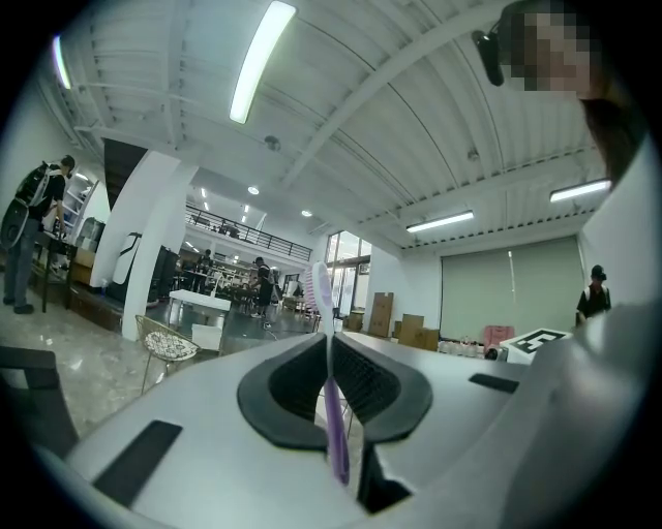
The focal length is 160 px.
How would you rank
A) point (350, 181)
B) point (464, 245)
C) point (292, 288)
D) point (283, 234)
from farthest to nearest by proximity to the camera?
point (292, 288) → point (283, 234) → point (464, 245) → point (350, 181)

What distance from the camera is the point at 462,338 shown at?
268.0 cm

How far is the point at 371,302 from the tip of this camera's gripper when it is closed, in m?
5.002

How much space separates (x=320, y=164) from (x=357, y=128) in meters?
0.767

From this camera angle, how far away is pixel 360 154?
5.690 feet

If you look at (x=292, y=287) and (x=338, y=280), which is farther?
(x=292, y=287)

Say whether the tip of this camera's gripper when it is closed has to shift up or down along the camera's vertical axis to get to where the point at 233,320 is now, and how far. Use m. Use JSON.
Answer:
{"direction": "down", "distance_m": 1.167}

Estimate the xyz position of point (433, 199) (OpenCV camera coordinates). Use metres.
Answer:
(1.668, -0.947, 2.121)

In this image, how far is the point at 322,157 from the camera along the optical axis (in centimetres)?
188.2

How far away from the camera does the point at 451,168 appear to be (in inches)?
60.57

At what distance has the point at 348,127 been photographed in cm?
139.7

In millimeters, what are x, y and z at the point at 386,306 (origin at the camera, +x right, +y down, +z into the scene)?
(1639, 1352, 4207)

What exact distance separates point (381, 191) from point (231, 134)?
7.700 feet

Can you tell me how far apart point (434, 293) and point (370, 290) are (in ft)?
6.459

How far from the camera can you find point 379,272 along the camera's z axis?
15.910 ft

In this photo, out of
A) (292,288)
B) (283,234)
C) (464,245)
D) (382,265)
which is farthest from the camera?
(292,288)

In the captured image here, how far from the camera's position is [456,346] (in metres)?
2.480

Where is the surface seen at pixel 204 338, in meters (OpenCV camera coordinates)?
(-1.435, 0.915, 1.397)

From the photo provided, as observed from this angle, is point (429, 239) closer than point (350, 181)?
No

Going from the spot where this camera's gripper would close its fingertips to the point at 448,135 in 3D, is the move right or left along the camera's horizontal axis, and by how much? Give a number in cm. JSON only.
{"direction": "right", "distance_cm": 126.7}

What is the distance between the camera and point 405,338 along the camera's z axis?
3.382 metres

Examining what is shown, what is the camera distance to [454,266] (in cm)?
330.4

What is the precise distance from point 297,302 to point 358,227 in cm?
417.0

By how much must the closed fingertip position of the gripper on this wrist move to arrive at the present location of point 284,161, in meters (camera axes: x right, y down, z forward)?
(-0.648, -1.479, 1.901)

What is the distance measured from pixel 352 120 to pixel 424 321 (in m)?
4.284

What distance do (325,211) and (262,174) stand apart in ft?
4.346

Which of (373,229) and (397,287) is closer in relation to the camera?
(373,229)
